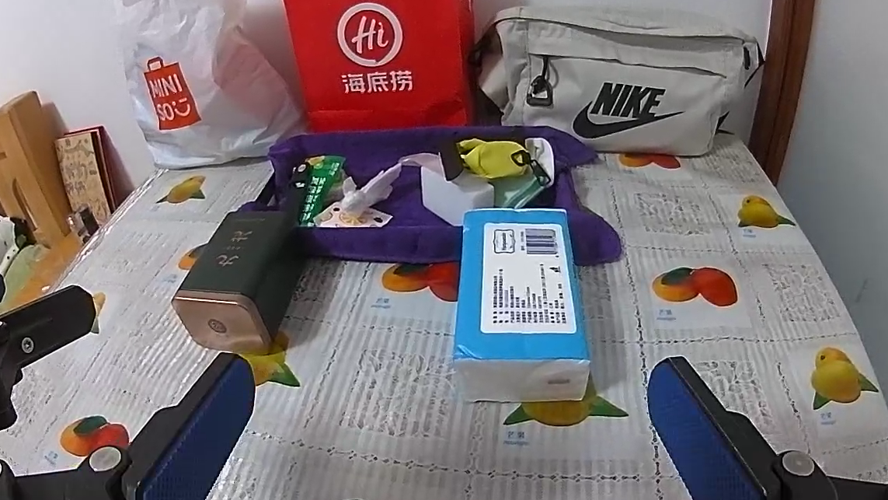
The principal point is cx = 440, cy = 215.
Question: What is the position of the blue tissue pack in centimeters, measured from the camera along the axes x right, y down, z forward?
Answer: [4.5, 7.8, 29.9]

